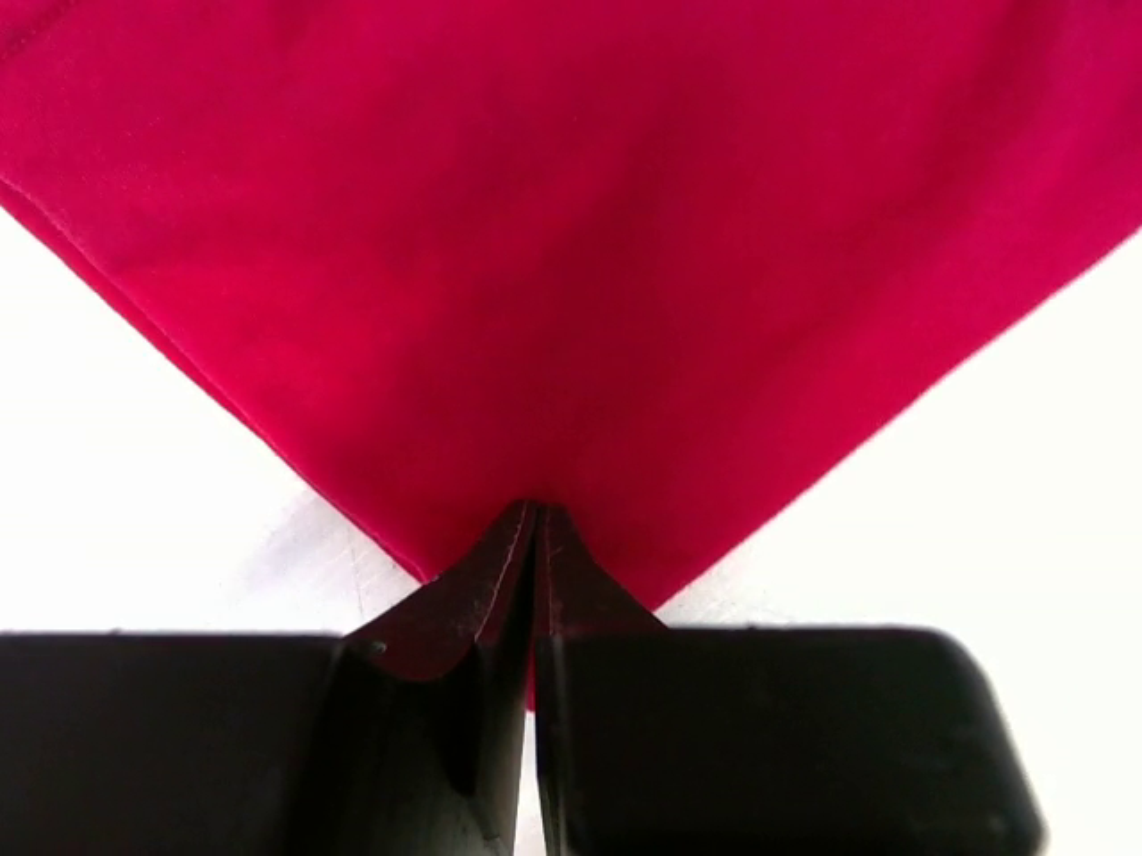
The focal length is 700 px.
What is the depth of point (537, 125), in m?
0.12
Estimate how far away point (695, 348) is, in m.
0.14
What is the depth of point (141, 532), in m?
0.14
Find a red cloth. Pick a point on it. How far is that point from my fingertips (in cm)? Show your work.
Where the fingertips would meet: at (537, 518), depth ~ 14.9 cm
Red cloth: at (616, 259), depth ~ 13.1 cm
Forward = object depth - fingertip depth = 13.1 - 14.9 = -1.8 cm
Right of the fingertips ~ 1.5 cm
Down from the fingertips ~ -5.1 cm
Distance = sqrt(forward**2 + right**2 + down**2) = sqrt((-1.8)**2 + 1.5**2 + (-5.1)**2) = 5.6 cm
